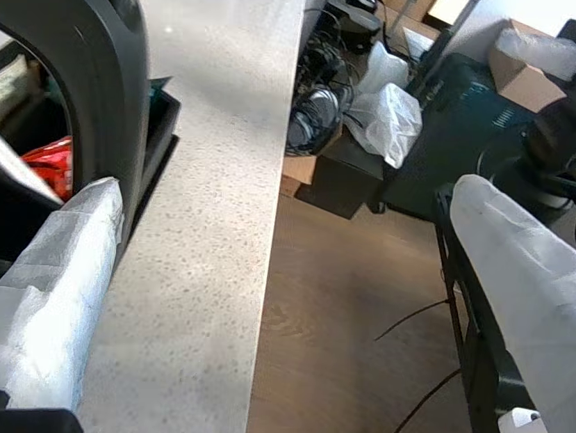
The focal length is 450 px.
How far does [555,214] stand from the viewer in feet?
1.649

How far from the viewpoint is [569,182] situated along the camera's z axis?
1.548 feet

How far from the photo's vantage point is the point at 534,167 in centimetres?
48.5

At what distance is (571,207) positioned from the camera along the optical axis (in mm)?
502
